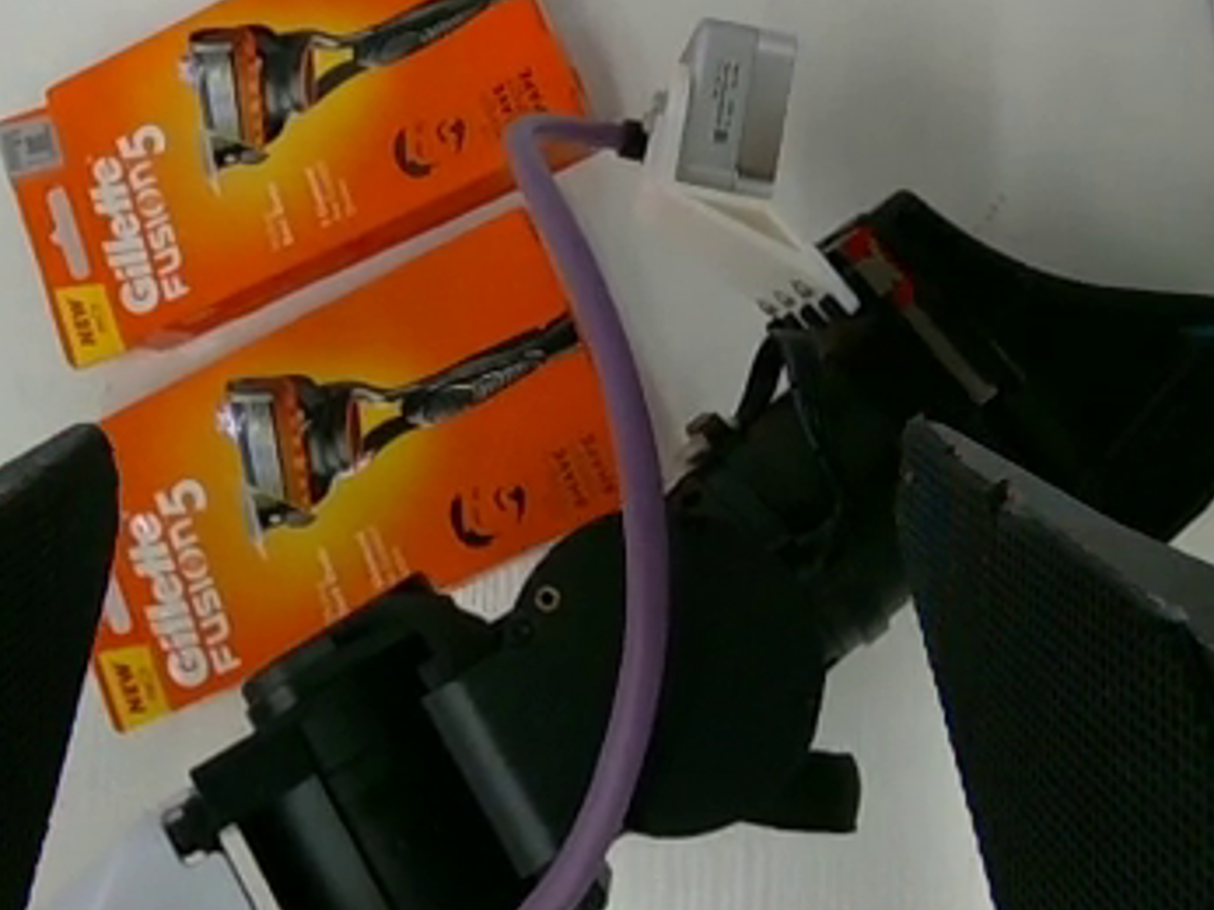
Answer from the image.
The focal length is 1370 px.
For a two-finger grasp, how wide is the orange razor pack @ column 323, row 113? 4.0 inches.
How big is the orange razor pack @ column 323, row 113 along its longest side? 7.8 inches.
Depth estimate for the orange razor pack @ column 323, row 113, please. 18.1 inches.
